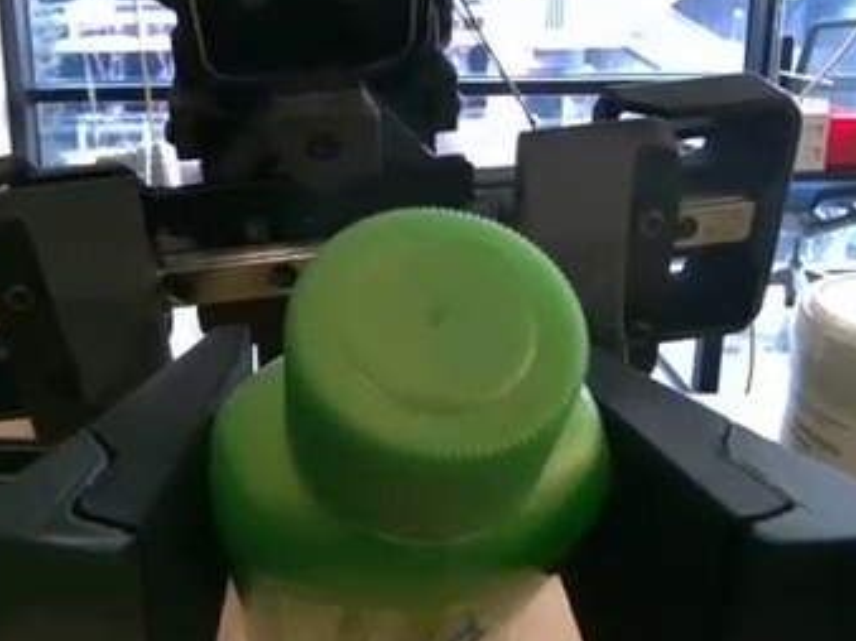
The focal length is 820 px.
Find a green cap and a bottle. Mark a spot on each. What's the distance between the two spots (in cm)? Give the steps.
Green cap: at (435, 316), depth ≈ 6.4 cm
Bottle: at (407, 463), depth ≈ 6.1 cm
Offset in the image plane ≈ 1.1 cm
Depth offset = 6.4 - 6.1 = 0.3 cm
Distance = sqrt(offset in the image plane^2 + depth offset^2) = sqrt(1.1^2 + 0.3^2) = 1.1 cm
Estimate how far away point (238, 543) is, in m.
0.07
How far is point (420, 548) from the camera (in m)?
0.07
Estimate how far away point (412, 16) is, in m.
0.16
